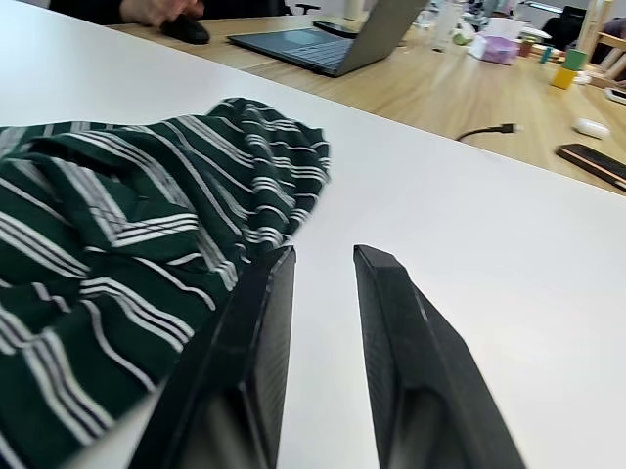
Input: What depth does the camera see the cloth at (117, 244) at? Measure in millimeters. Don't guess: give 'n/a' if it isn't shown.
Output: 140
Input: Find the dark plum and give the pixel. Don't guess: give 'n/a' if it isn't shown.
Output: n/a
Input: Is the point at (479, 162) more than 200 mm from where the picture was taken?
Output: Yep.
